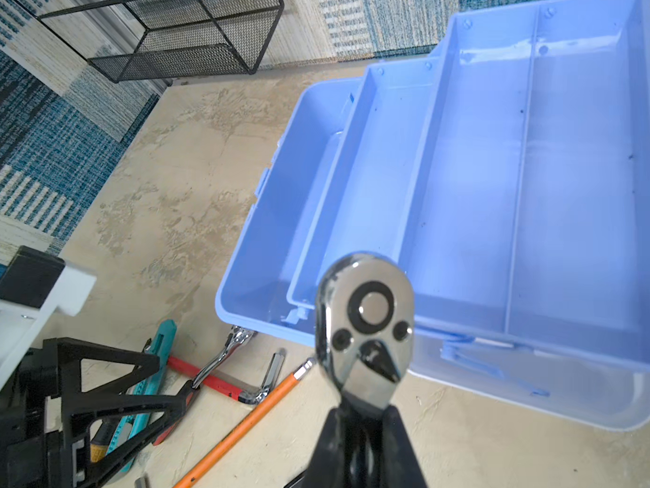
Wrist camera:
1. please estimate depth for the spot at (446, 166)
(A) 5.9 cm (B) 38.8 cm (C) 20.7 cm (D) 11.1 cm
C
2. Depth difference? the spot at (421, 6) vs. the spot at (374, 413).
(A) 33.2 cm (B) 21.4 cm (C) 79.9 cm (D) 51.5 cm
A
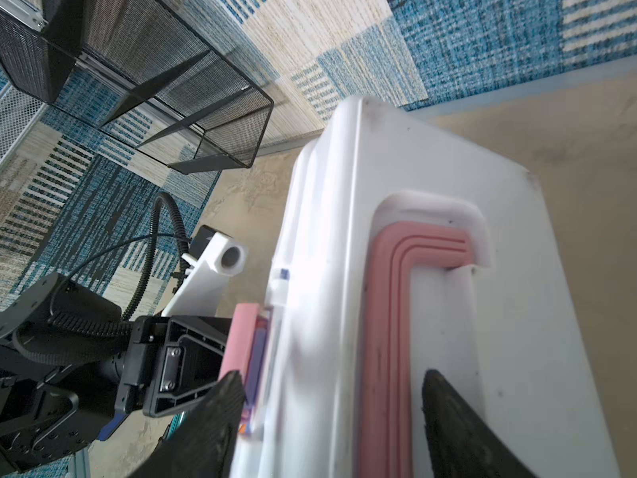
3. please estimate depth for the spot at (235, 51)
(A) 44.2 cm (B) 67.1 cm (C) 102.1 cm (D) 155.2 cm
A
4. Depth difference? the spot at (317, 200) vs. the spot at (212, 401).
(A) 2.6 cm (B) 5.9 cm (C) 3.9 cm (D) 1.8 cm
C
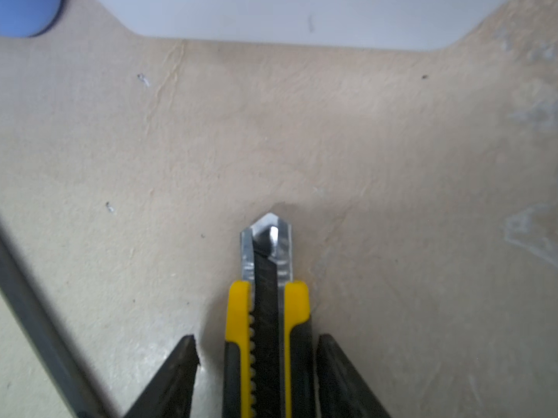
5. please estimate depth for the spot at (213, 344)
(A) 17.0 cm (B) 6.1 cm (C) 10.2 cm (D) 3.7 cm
C
